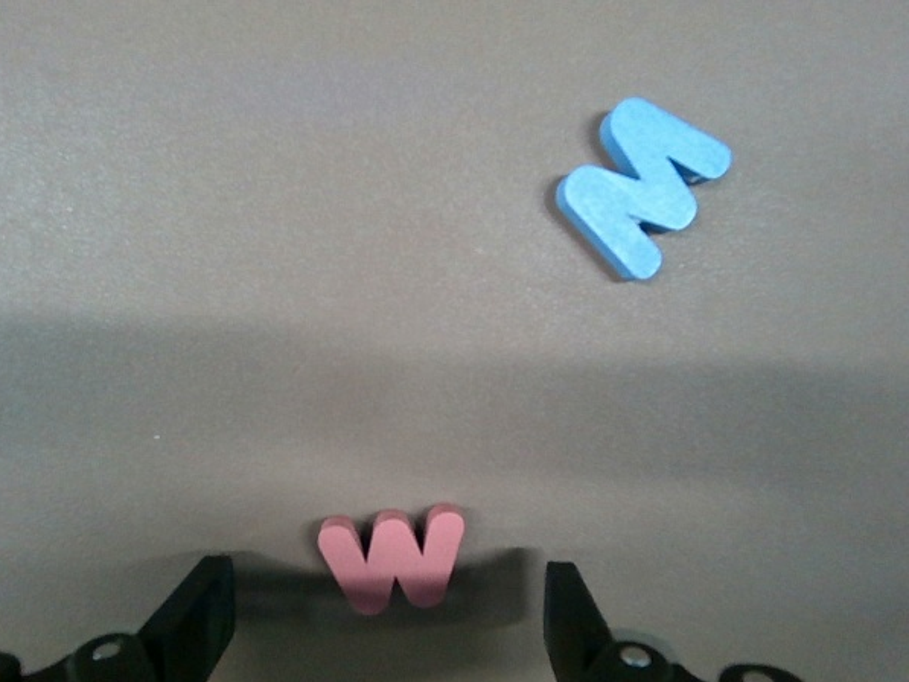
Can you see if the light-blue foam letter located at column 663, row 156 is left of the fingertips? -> no
